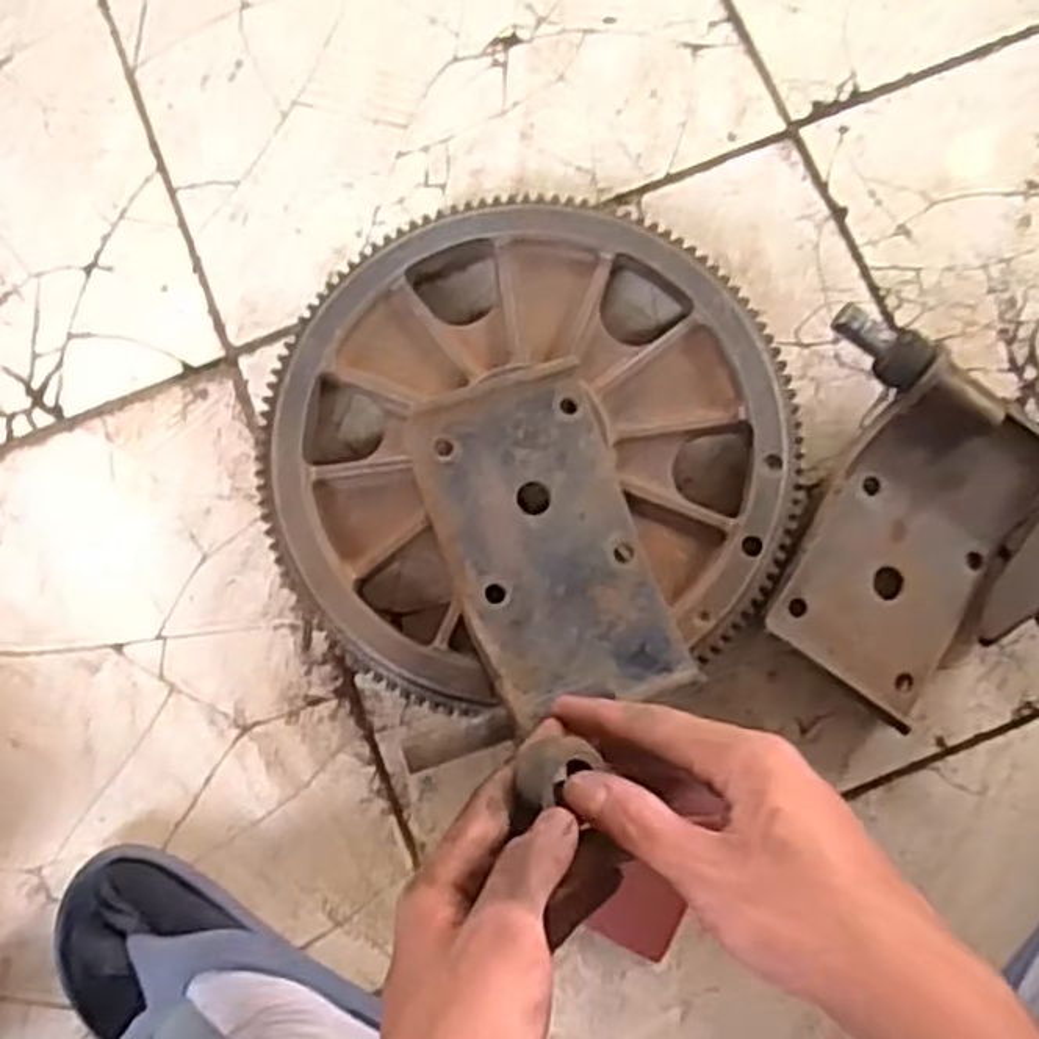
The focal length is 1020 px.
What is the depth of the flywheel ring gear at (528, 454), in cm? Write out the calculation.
Opposite edges: (262, 454), (802, 454)
Real size ≈ 33.2 cm
Size in the image = 802 − 262 = 540 px
Depth = focal length × real size ÷ size in the image = 1020 × 33.2 ÷ 540 = 62.7 cm
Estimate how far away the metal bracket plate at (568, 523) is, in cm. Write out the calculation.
Opposite edges: (504, 370), (627, 699)
Real size ≈ 20.0 cm
Size in the image = √((627 − 504)² + (699 − 370)²) = 351 px
Depth = focal length × real size ÷ size in the image = 1020 × 20.0 ÷ 351 = 58.1 cm
